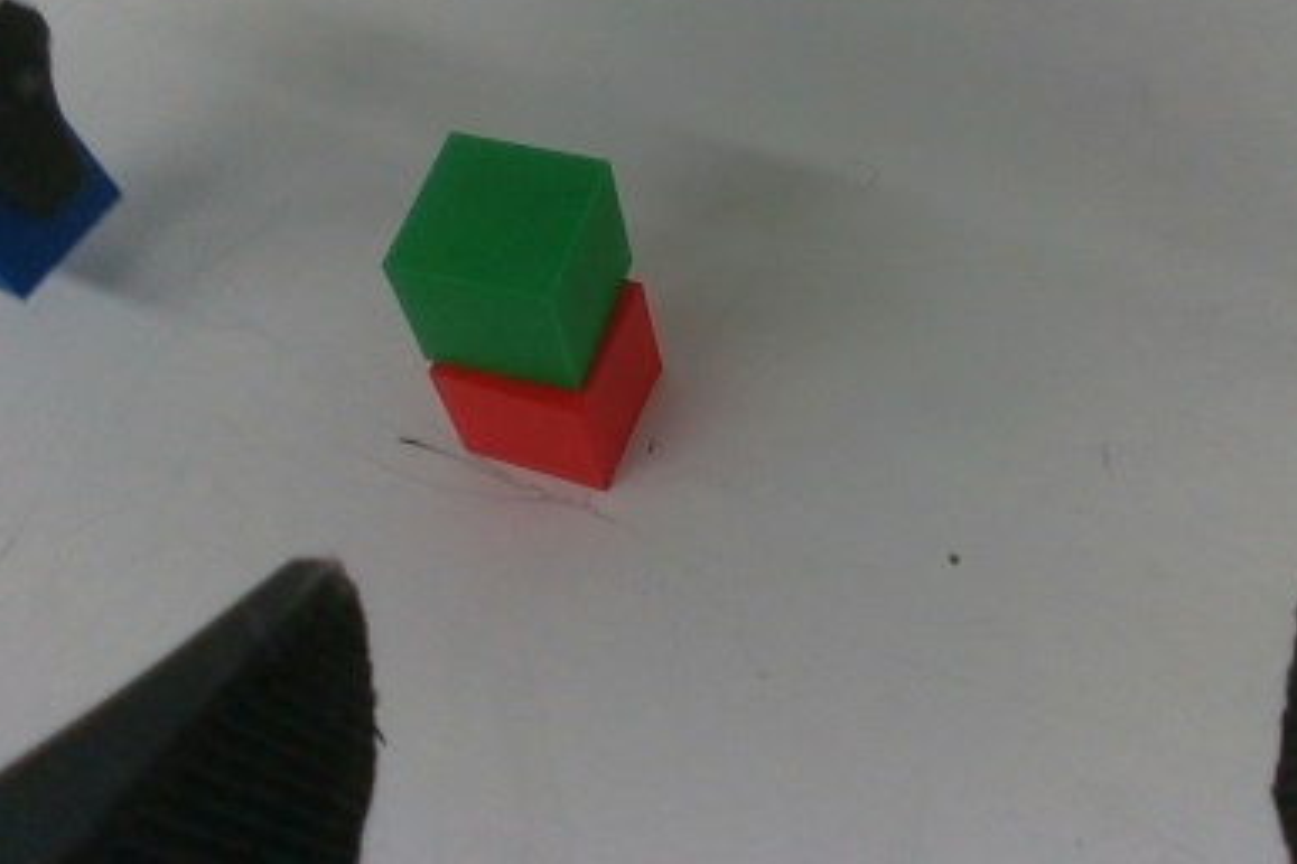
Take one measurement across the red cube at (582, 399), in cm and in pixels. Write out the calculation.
True span ≈ 6.7 cm
Edges: (464, 450), (659, 367)
Span in pixels = √((659 − 464)² + (450 − 367)²) = 212 px
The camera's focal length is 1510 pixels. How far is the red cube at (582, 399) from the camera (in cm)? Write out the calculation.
Distance = focal length × true span ÷ span in pixels = 1510 × 6.7 ÷ 212 = 47.7 cm
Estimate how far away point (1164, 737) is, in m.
0.422
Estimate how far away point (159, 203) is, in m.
0.568
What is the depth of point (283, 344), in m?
0.524
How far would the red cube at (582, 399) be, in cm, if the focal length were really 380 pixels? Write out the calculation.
Distance = focal length × true span ÷ span in pixels = 380 × 6.7 ÷ 212 = 12.0 cm
